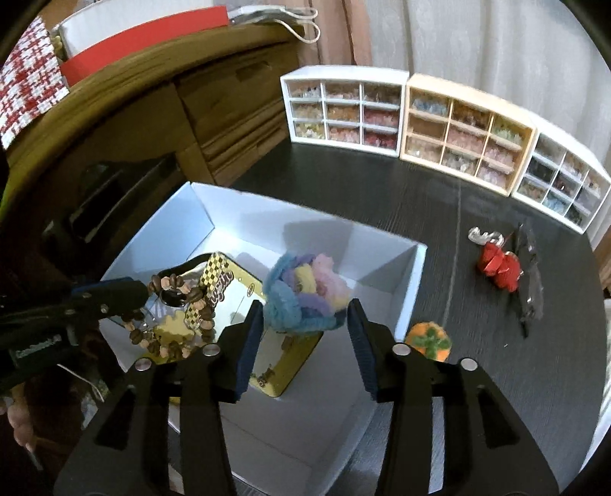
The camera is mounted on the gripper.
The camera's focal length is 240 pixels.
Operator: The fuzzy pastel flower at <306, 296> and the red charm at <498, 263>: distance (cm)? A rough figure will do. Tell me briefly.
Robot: Straight line: 18 cm.
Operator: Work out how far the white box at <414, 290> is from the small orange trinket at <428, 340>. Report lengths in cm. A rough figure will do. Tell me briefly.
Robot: Close to 6 cm.
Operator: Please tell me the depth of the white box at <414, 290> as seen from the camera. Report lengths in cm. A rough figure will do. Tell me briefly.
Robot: Estimated at 11 cm.
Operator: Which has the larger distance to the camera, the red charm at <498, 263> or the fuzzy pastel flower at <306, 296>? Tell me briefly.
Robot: The more distant is the red charm.
